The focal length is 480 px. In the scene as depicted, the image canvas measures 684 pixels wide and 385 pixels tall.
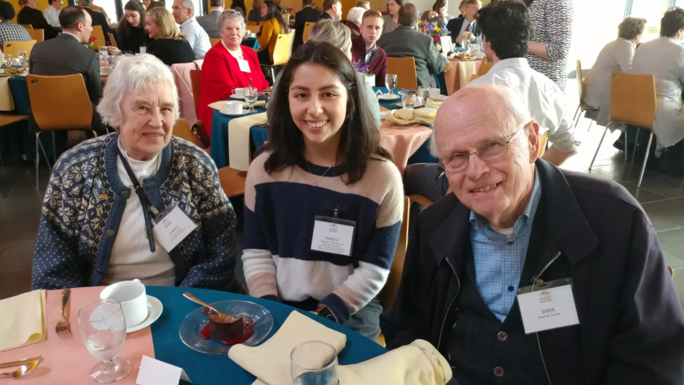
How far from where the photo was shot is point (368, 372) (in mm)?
992

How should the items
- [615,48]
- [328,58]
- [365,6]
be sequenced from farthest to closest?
[365,6] > [615,48] > [328,58]

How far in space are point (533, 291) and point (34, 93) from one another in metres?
4.47

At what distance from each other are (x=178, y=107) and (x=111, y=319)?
3.42 ft

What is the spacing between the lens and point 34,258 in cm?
166

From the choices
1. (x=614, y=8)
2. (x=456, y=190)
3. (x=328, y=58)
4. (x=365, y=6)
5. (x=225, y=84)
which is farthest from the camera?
(x=614, y=8)

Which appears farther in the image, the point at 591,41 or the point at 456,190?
the point at 591,41

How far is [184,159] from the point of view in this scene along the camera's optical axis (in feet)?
5.87

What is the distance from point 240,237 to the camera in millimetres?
3543

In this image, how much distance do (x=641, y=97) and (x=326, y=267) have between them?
3989 millimetres

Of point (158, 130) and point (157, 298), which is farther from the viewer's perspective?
point (158, 130)

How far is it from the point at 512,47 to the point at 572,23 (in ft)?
3.57

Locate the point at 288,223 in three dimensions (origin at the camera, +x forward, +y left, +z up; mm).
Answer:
(1747, 194, -112)

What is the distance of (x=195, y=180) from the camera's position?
1.78m

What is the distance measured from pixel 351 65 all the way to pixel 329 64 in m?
0.14

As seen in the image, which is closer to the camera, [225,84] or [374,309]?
[374,309]

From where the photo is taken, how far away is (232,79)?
4.25 metres

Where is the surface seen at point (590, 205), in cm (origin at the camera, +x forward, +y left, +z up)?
(121, -63, -3)

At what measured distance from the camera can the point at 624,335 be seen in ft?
3.74

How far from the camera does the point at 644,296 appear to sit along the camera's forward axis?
44.3 inches

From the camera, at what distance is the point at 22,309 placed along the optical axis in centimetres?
120

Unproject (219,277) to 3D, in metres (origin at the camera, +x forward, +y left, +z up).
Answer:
(1.78, 0.45, -0.31)

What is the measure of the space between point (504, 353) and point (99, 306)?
1.00 m
